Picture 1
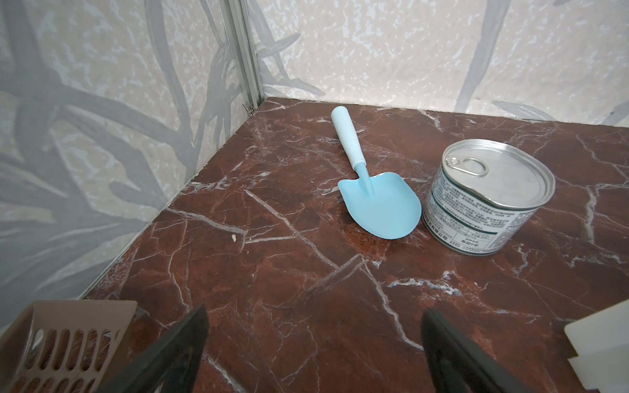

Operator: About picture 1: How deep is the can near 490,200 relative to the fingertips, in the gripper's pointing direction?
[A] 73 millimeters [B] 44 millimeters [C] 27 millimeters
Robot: A
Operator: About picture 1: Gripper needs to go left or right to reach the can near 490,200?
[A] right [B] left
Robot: A
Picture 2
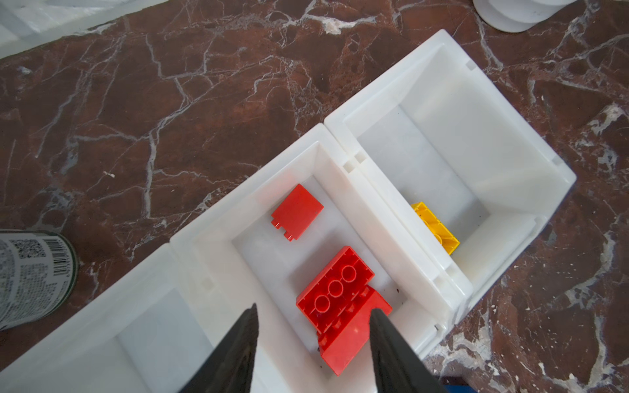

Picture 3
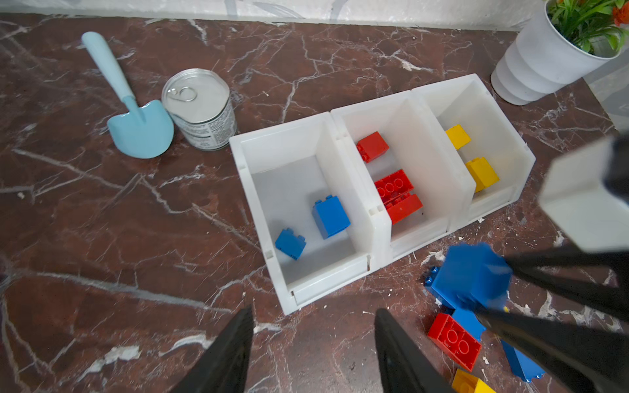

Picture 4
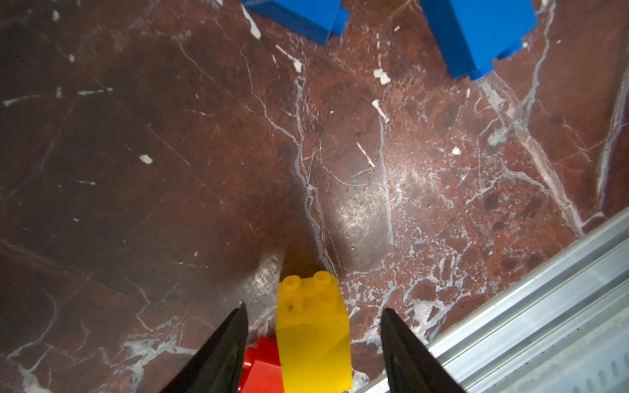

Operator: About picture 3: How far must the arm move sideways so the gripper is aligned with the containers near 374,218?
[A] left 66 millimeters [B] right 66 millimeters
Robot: B
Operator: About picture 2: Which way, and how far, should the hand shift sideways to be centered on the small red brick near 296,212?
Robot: left 13 millimeters
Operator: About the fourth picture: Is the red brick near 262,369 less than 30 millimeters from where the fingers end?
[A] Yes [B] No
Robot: B
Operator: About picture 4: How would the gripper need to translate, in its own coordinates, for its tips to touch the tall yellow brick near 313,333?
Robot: right 1 millimeter; down 5 millimeters; back 1 millimeter
